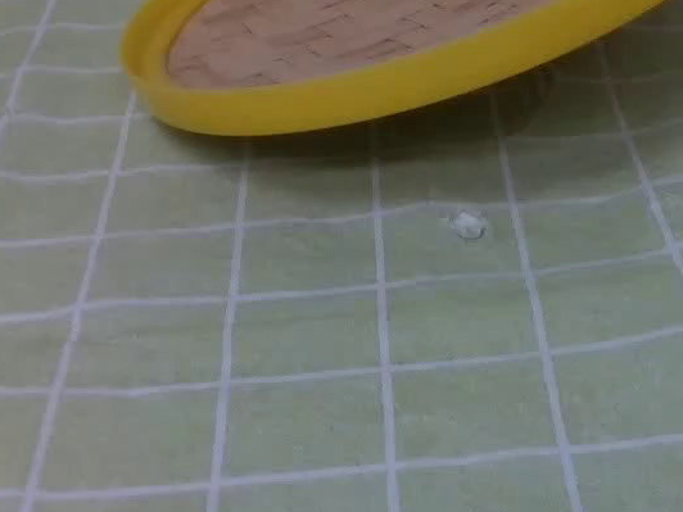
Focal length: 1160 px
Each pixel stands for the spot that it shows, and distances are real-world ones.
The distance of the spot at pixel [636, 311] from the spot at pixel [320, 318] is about 10 cm.
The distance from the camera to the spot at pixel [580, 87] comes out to 46 cm.
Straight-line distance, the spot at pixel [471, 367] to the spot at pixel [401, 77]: 9 cm.
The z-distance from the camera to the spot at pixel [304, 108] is 38 cm.
